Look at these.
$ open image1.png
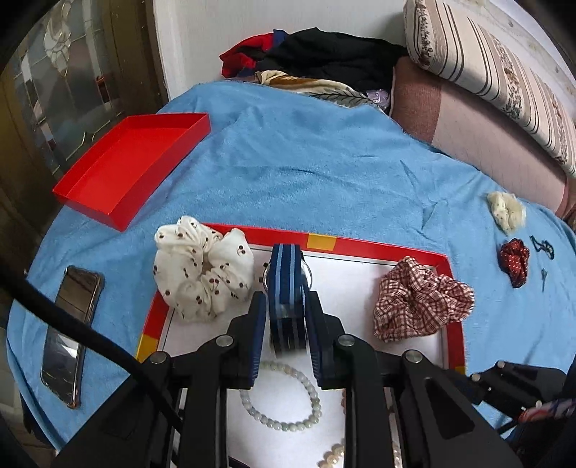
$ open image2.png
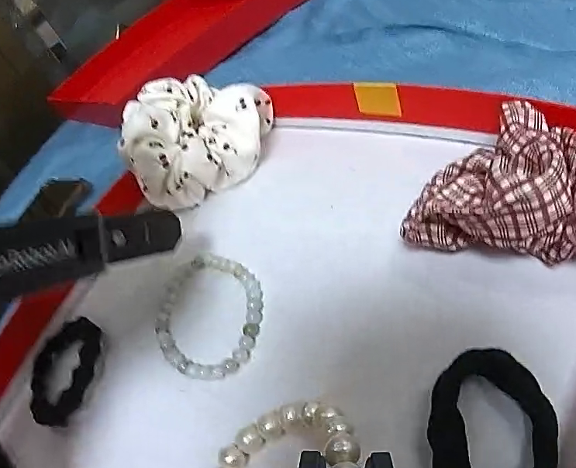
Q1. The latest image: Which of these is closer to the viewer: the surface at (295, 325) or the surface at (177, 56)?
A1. The surface at (295, 325) is closest.

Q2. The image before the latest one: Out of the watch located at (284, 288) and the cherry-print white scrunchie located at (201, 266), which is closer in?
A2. The watch sits closer.

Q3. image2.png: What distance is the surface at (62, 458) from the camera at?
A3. About 7.1 in.

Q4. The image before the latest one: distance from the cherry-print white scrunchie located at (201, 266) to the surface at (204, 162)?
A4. Close to 7.7 in.

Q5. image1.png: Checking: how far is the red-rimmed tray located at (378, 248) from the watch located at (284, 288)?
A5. ~4.3 in

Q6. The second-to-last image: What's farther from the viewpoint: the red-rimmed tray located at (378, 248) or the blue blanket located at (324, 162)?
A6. That would be the blue blanket.

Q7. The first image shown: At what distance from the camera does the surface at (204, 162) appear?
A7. 11.4 in, roughly.

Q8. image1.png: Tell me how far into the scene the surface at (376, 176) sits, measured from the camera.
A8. I'd say 11.1 in.

